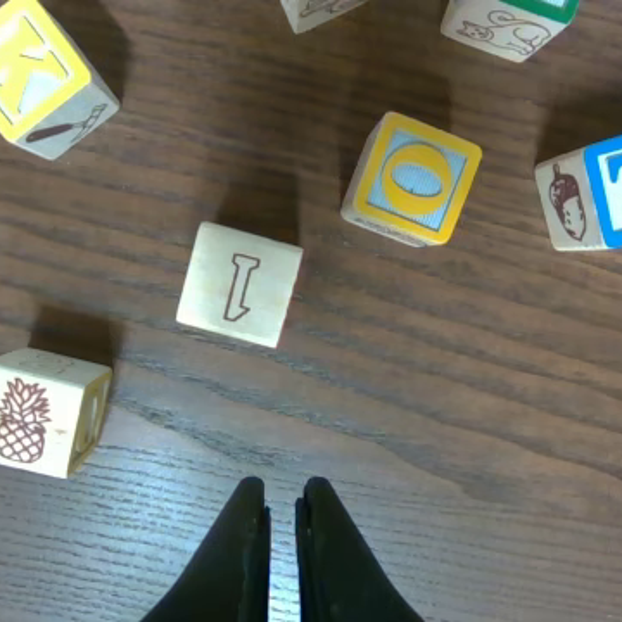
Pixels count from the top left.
Prompt: Please work out how wide the wooden block at pixel (242, 275) is. Round it. Write numbers in words.
Response: One inch.

